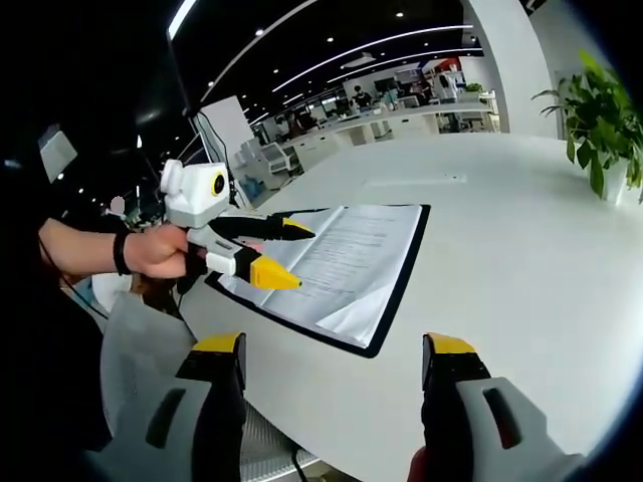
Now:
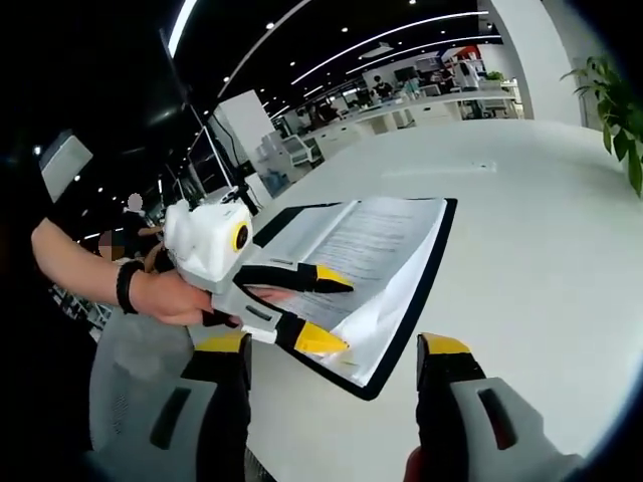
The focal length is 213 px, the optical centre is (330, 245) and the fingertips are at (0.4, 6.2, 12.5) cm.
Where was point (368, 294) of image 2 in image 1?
[359, 279]
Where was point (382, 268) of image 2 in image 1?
[370, 259]
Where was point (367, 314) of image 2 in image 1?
[361, 294]
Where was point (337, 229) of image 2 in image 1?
[328, 230]
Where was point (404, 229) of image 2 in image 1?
[386, 229]
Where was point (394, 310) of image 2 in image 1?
[382, 291]
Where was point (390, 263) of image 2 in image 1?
[376, 255]
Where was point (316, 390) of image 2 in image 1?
[311, 359]
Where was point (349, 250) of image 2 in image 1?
[342, 246]
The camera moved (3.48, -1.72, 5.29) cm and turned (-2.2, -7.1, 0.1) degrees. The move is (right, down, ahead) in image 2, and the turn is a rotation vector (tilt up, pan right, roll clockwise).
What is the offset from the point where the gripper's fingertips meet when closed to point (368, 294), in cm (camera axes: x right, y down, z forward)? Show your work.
In image 1: (359, 279)
Lens distortion: small
With the camera's turn undone = (359, 279) rotated by (2.2, 7.1, -0.1) degrees = (386, 271)
Parallax in y = 271 - 294 = -23 px
Pixels from centre = 271 - 245 = 26 px
Depth = (focal length · move down - pixels from centre · move ahead) / parallax = (213 · (-1.72) - 26 · 5.29) / (-23) = (-366.36 - 137.54) / (-23) = -503.9 / (-23) = 21.9 cm
Right of the camera ≈ 4.1 cm
Down from the camera ≈ 5.3 cm
From the fingertips = (right, down, depth) - fingertips = (4.1, 5.3, 21.9) - (0.4, 6.2, 12.5) = (3.7, -0.9, 9.4) cm
Between the fingers? no
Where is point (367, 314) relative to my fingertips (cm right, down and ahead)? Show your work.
In image 1: (361, 294)
Lens distortion: too large to triangulate
Depth by eye ≈ 19.8 cm
Right of the camera ≈ 3.6 cm
Down from the camera ≈ 6.8 cm
From the fingertips = (right, down, depth) - fingertips = (3.6, 6.8, 19.8) - (0.4, 6.2, 12.5) = (3.2, 0.6, 7.3) cm
Between the fingers? no
